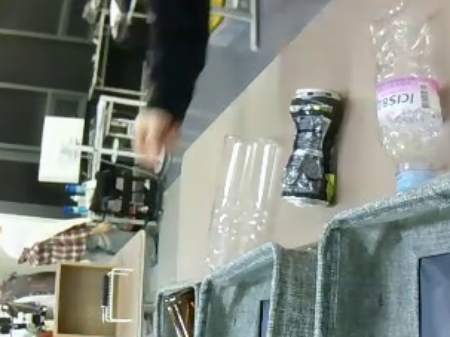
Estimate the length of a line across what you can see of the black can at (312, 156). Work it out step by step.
Physical span ≈ 12.4 cm
Opposite edges: (308, 202), (318, 91)
Span in the image = √((318 - 308)² + (202 - 91)²) = 111 px
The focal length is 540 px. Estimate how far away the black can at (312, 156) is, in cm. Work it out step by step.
Distance from the camera = focal length · physical span / span in the image = 540 · 12.4 / 111 = 60.3 cm
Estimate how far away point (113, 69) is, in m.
5.759
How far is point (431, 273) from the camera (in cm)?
42.8
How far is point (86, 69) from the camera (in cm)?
597.7
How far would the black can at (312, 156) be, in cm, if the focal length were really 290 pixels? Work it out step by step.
Distance from the camera = focal length · physical span / span in the image = 290 · 12.4 / 111 = 32.4 cm
